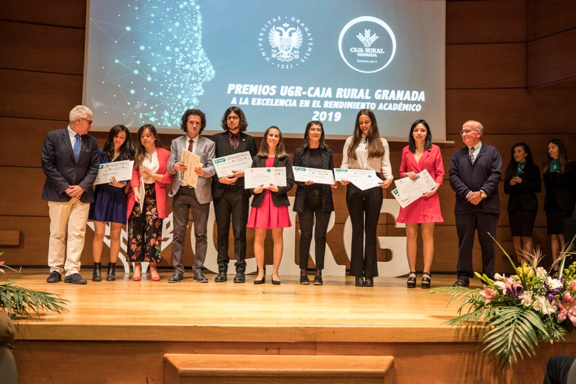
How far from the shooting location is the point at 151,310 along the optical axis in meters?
2.95

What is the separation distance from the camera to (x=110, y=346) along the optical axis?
2.54 metres

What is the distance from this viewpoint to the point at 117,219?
180 inches

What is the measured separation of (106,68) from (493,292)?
14.7ft

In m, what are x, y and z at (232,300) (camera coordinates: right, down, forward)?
(-0.35, 0.69, 3.47)

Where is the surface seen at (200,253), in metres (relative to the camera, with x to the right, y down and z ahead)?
(-0.75, 0.53, 4.69)

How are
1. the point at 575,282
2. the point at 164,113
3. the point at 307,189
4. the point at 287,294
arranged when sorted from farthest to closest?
the point at 164,113 → the point at 307,189 → the point at 287,294 → the point at 575,282

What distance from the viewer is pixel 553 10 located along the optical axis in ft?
18.9

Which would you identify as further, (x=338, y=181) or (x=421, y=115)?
(x=421, y=115)

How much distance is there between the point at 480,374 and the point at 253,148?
2.82 metres

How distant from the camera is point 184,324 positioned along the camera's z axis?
255cm

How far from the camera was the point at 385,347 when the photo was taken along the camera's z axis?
8.56 ft

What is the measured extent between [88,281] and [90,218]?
1.71 feet

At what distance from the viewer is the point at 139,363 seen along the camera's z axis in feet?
8.31

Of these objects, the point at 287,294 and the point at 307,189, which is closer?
the point at 287,294

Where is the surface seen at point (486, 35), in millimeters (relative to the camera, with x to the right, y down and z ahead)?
(2203, -1741, 6041)

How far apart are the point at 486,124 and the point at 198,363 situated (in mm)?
4705

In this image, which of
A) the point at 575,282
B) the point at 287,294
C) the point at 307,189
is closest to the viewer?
the point at 575,282

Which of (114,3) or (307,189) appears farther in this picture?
(114,3)

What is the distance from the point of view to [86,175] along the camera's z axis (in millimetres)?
4430

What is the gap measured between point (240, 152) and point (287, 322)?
2.28m

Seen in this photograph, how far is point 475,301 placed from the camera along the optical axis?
8.94 ft

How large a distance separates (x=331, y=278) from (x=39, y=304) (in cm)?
295
